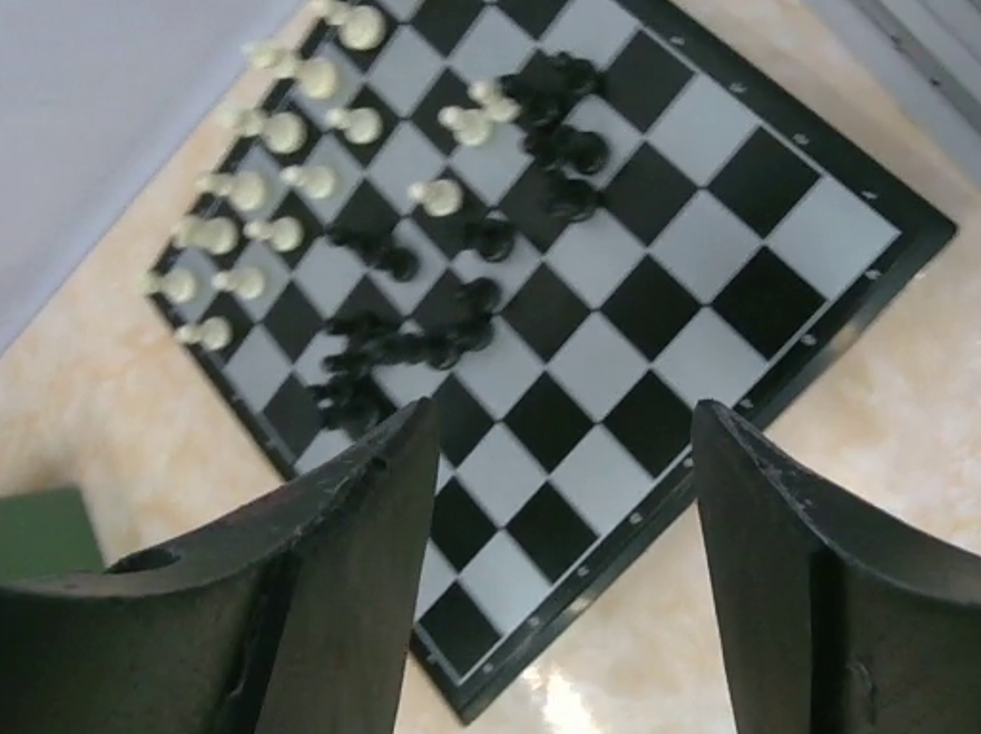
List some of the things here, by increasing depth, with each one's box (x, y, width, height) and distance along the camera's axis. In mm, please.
- black chess piece: [547, 176, 53, 48], 295 mm
- black chess piece: [553, 52, 49, 47], 298 mm
- white chess piece: [469, 80, 53, 42], 299 mm
- black chess piece: [465, 218, 51, 44], 310 mm
- black chess piece: [457, 277, 44, 40], 312 mm
- white chess piece: [438, 107, 53, 40], 315 mm
- black chess piece: [423, 333, 40, 38], 318 mm
- white chess piece: [407, 180, 58, 38], 322 mm
- white chess piece: [327, 107, 57, 38], 341 mm
- white chess piece: [281, 166, 56, 33], 348 mm
- white chess piece: [245, 216, 59, 36], 356 mm
- white chess piece: [197, 172, 71, 40], 366 mm
- white chess piece: [212, 266, 54, 34], 367 mm
- white chess piece: [172, 214, 67, 40], 372 mm
- white chess piece: [176, 317, 55, 35], 373 mm
- white chess piece: [140, 268, 59, 36], 382 mm

